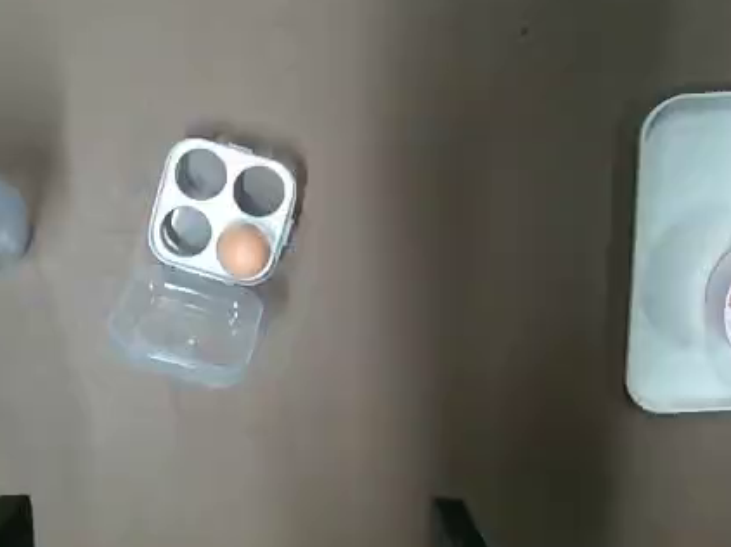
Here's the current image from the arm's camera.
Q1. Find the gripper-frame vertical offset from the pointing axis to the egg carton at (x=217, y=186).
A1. Move 0.084 m up.

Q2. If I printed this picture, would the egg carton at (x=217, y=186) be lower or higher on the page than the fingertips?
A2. In the picture, the egg carton at (x=217, y=186) appears higher than the fingertips.

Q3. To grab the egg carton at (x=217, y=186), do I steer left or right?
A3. Pretty sure it's left.

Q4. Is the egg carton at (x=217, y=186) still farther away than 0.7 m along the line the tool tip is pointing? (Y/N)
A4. N

